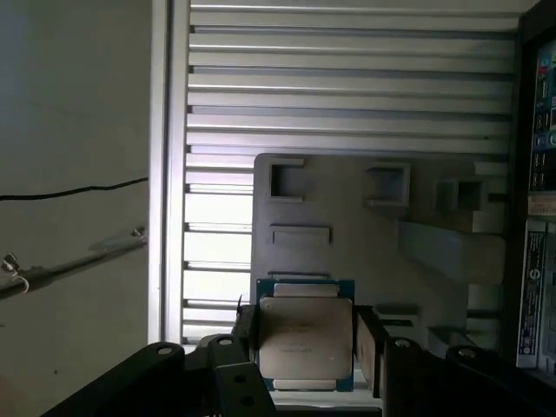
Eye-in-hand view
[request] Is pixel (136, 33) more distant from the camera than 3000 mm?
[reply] No.
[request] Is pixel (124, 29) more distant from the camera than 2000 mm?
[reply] No.
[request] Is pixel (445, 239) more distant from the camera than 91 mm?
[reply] Yes.
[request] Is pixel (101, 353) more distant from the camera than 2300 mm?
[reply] No.
